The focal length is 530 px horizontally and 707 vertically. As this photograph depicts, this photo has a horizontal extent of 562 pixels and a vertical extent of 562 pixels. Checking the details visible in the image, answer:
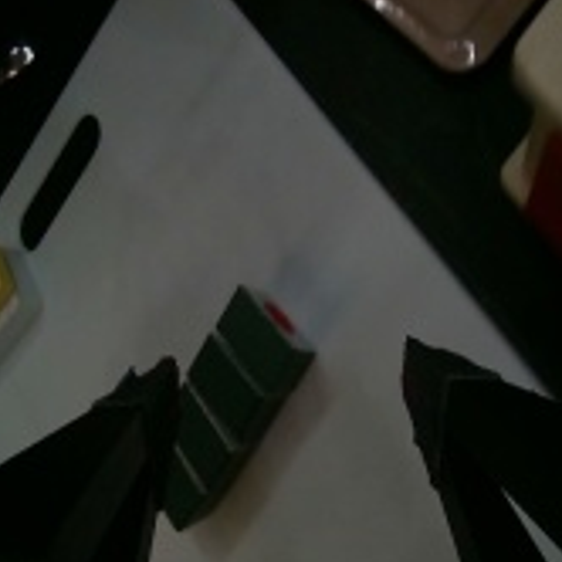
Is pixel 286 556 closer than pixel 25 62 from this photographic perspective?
Yes

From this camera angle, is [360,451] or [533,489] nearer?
[533,489]

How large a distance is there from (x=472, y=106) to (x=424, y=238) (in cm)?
5.2

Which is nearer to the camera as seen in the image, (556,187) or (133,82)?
(556,187)

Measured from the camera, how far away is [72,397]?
31.9cm

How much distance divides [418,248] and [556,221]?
0.064m

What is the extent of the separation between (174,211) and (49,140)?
0.353 ft

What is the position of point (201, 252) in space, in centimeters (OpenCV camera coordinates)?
(-4.5, -1.2, 29.9)

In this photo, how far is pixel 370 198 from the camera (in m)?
0.268

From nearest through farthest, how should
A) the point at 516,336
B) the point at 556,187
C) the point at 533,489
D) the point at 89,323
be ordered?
1. the point at 533,489
2. the point at 556,187
3. the point at 516,336
4. the point at 89,323

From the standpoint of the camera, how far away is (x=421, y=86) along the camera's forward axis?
26.6 centimetres

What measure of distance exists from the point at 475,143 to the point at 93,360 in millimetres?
230

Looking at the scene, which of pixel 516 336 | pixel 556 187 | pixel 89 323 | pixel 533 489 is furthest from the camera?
pixel 89 323

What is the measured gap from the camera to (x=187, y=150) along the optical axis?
30.9 centimetres

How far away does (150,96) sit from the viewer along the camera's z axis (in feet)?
1.061

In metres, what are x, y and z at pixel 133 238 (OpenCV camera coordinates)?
(-0.088, -0.019, 0.316)

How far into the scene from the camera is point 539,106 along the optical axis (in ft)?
0.508

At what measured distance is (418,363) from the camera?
13.3cm

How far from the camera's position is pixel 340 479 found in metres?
0.257

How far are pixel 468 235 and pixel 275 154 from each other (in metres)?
0.105

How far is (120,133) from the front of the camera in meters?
0.328

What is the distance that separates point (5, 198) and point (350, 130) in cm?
23.9

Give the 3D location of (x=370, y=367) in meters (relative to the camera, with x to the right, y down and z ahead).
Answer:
(0.043, 0.031, 0.259)
